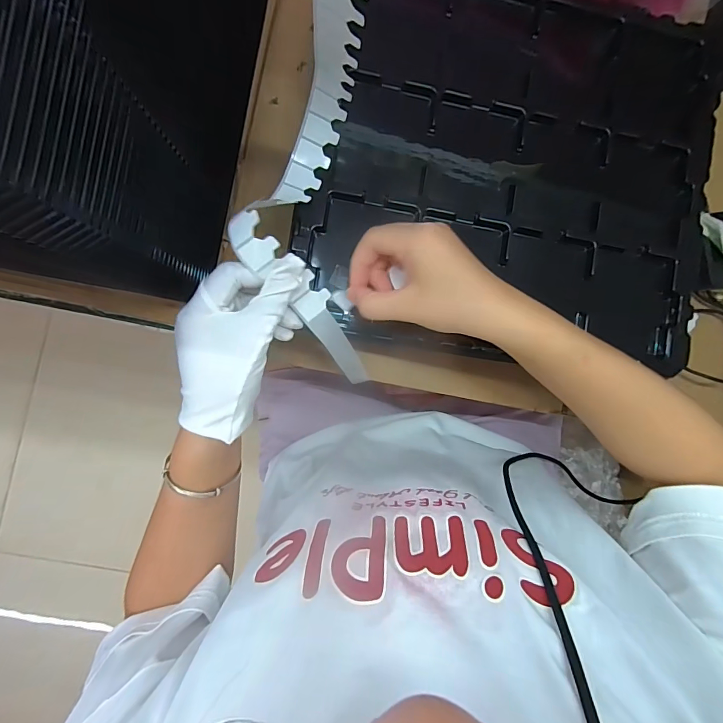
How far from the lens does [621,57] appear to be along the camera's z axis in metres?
0.354

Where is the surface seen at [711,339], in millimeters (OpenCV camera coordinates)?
(407, -26, 434)

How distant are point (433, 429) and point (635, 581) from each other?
0.290 metres

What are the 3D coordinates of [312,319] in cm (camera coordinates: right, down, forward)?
(-3.7, -3.3, 32.1)

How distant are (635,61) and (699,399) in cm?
37.2

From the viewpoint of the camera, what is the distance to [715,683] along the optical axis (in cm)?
18.3

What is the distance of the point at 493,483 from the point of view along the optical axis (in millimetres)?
391

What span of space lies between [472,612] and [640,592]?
0.112 meters

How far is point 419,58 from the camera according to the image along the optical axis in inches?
13.80

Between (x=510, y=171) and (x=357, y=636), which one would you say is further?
(x=510, y=171)

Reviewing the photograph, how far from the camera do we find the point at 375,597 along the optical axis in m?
0.247

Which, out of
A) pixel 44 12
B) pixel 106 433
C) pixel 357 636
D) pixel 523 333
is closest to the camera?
pixel 44 12

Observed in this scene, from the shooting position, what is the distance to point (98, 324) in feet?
3.878

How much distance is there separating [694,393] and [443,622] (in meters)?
0.437

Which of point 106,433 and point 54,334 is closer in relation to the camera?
point 54,334

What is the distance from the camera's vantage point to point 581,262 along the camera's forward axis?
35.3cm

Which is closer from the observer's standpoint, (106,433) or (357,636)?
(357,636)

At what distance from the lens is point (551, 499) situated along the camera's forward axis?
358 mm

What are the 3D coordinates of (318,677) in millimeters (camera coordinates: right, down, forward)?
(-21, 164, 211)

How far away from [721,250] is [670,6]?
25.6 cm

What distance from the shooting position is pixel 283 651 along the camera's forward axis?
0.222 meters

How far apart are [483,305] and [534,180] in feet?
0.540

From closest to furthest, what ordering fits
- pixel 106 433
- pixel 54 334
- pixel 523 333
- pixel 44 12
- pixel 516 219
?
pixel 44 12, pixel 523 333, pixel 516 219, pixel 54 334, pixel 106 433
